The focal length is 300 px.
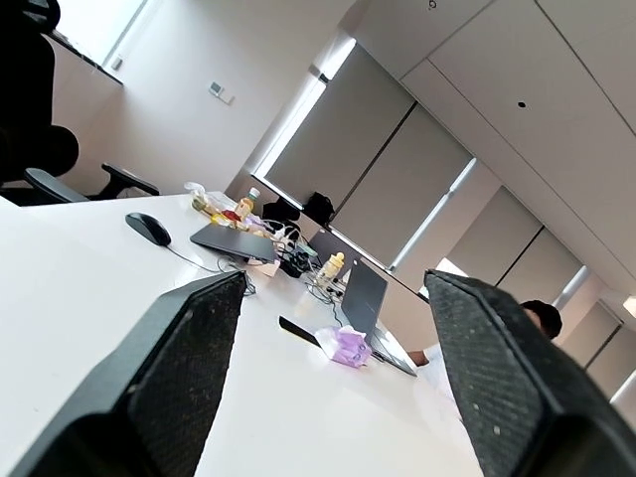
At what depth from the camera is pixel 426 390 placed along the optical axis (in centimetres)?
102.1

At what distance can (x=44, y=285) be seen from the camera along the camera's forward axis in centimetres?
34.7

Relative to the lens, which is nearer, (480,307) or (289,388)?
(480,307)

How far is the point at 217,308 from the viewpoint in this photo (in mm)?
79

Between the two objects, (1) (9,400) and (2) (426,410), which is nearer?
(1) (9,400)

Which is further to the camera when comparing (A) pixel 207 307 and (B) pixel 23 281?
(B) pixel 23 281

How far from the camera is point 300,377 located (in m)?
0.555

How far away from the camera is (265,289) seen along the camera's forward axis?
0.857 metres

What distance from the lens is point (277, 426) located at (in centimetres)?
40.0

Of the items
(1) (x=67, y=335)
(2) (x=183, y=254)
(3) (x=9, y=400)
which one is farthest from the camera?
(2) (x=183, y=254)

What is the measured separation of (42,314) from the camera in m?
0.311

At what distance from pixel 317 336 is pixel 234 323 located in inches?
27.70

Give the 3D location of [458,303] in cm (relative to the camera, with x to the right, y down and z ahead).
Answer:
(3.3, 1.2, 7.8)

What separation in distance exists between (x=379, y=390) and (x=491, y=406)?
2.475ft

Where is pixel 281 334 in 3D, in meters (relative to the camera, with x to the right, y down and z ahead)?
(-0.105, 0.169, 0.664)

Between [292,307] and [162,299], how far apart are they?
820 mm

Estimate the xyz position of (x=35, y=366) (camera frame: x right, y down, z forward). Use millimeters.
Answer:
(-255, 94, 260)

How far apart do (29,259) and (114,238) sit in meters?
0.196

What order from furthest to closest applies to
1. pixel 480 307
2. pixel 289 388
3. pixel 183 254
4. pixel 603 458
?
1. pixel 183 254
2. pixel 289 388
3. pixel 480 307
4. pixel 603 458

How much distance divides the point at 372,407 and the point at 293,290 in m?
0.509

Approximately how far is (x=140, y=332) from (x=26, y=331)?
0.338m

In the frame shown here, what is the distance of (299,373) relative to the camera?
56.3 centimetres

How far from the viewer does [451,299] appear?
8.2 cm
